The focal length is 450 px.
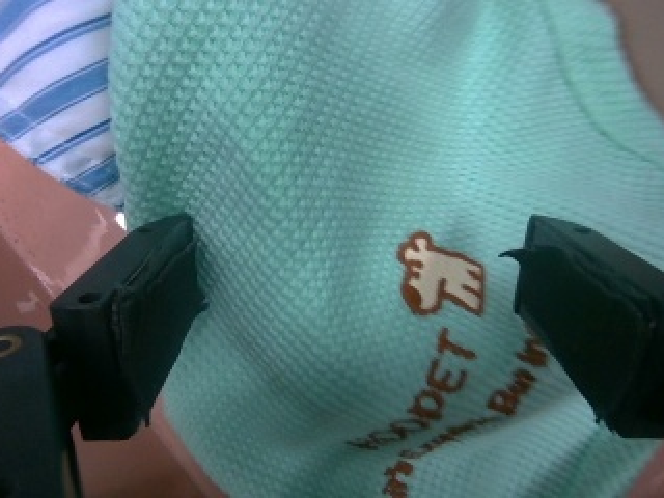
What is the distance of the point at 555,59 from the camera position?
0.116 metres

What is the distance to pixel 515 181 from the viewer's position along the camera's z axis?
0.107 meters

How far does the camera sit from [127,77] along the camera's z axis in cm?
7.4

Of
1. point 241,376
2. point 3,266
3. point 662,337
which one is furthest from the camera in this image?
point 3,266

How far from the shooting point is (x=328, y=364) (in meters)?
0.089

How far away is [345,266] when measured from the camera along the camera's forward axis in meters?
0.092

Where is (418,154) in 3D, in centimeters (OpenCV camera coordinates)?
(2.0, -2.2, 10.3)

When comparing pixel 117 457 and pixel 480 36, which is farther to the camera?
pixel 117 457

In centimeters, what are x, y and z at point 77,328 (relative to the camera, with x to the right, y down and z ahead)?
(-3.6, 1.1, 6.3)

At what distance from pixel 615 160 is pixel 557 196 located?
0.020 metres

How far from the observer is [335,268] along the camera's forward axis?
0.299 feet

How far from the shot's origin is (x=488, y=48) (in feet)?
0.370

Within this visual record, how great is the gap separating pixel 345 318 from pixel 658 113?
0.326 feet

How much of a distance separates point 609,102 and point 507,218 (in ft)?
0.146

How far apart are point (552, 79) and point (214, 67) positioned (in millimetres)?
86

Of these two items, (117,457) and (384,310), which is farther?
(117,457)

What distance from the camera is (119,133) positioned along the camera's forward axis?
7.8 centimetres

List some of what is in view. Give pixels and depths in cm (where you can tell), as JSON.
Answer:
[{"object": "green cloth", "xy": [322, 156]}, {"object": "brown printed logo", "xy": [445, 277], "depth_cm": 9.7}, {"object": "blue-and-white striped cloth", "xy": [19, 71], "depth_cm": 8.2}]
